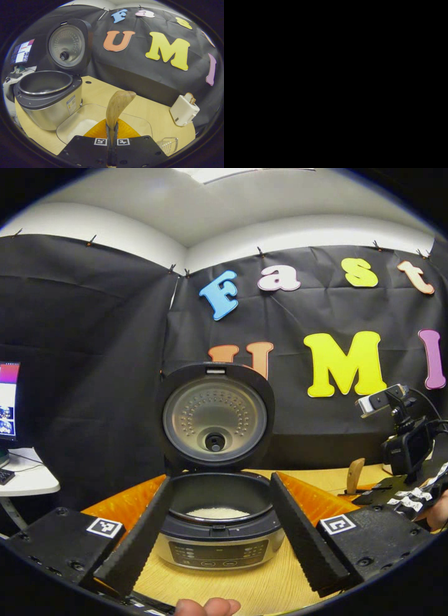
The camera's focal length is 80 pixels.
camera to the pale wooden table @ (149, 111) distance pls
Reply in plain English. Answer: The distance between the lens and the pale wooden table @ (149, 111) is 15.0 inches.
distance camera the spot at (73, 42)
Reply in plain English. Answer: In this image, the depth of the spot at (73, 42) is roughly 7.5 inches.
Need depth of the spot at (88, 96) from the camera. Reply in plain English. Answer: The range from the camera to the spot at (88, 96) is 16.7 inches.
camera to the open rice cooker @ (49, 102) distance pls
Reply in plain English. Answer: The distance from the camera to the open rice cooker @ (49, 102) is 4.4 inches.
